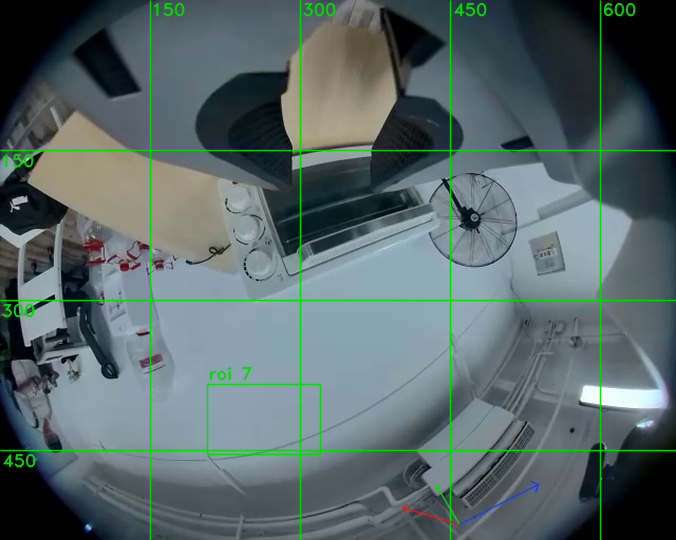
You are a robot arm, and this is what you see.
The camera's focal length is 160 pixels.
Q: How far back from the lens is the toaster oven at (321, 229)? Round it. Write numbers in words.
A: Thirty-one centimetres
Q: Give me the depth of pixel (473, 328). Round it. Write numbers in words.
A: One hundred forty-eight centimetres
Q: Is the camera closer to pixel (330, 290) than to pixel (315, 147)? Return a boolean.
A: False
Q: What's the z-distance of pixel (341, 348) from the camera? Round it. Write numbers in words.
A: One hundred ten centimetres
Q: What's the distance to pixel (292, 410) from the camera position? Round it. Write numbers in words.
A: Ninety-five centimetres
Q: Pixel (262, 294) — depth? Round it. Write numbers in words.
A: Twenty-three centimetres
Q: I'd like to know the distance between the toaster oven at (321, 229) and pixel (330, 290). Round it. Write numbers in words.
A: Eighty-seven centimetres
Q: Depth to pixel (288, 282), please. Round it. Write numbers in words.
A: Twenty-four centimetres
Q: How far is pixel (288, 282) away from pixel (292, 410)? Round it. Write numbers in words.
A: One hundred twenty-nine centimetres
